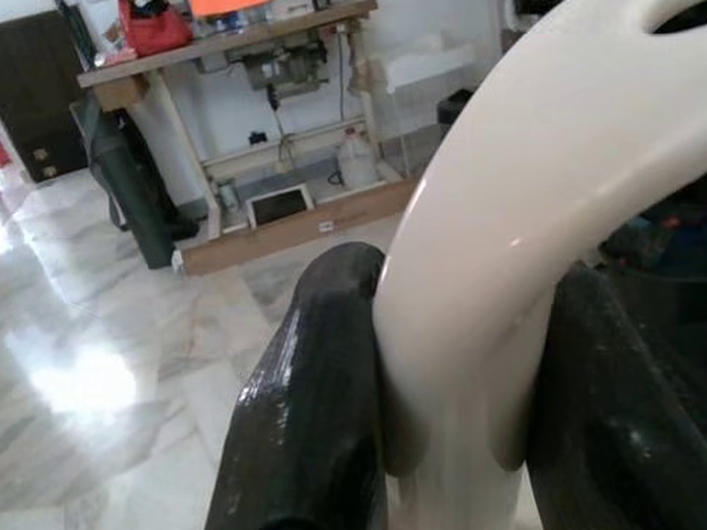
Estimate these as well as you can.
The photo places point (419, 526) at a depth of 85 millimetres.
As for point (435, 433) and point (630, 239), the farther away is point (630, 239).
The z-distance from the camera to point (496, 383) is 65 millimetres.
Measured from the camera, point (449, 522) is 84 millimetres away.
The distance from the camera to point (600, 117) is 89 millimetres.
